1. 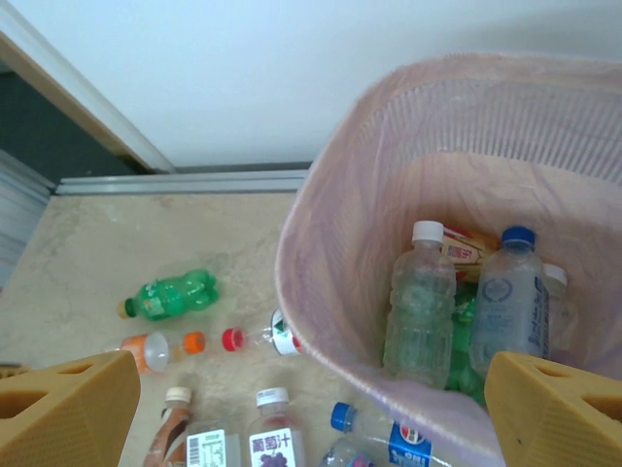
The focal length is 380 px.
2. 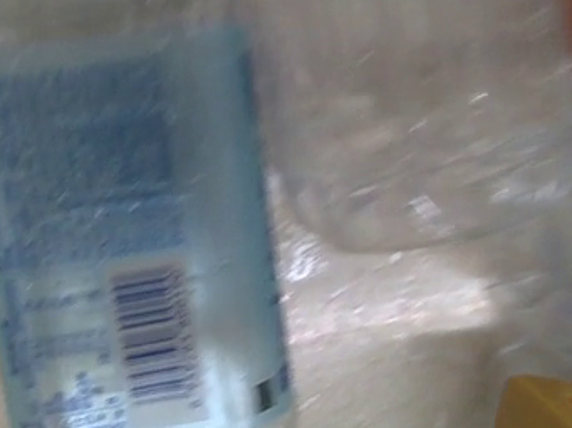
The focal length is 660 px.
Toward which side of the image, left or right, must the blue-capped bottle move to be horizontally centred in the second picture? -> right
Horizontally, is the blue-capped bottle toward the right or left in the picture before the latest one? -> right
